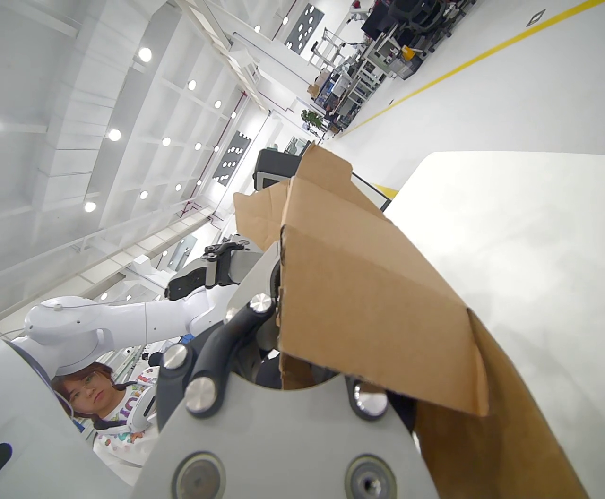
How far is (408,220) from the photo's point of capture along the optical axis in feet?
1.491

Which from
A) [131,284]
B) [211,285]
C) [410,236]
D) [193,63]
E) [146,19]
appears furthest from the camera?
[131,284]

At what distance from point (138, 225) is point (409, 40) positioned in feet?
21.794

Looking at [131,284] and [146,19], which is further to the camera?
[131,284]

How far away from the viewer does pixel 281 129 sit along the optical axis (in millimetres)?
6204

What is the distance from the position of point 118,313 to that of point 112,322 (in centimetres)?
2.1

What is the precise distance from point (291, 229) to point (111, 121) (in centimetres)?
574.0

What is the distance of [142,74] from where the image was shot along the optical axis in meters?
3.801

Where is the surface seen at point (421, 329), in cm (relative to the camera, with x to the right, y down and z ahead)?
(4.0, 3.0, 7.1)

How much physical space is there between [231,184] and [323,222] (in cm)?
706.5

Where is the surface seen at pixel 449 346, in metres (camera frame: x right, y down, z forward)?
(0.049, 0.035, 0.070)

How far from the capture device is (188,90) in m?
4.684

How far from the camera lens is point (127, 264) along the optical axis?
5066 millimetres

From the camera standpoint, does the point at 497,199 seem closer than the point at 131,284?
Yes

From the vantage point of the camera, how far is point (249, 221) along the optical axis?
0.516ft

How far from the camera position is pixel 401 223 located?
0.472 meters

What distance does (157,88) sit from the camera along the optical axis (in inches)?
160.31

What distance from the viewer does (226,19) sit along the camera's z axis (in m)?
4.032

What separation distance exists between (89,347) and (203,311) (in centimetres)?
22.4

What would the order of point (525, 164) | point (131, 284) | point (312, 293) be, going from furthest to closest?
1. point (131, 284)
2. point (525, 164)
3. point (312, 293)

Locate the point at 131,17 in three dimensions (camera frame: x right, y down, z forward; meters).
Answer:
(-2.568, -3.399, 3.067)

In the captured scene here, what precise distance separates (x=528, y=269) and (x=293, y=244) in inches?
11.27

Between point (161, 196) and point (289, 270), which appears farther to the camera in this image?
point (161, 196)
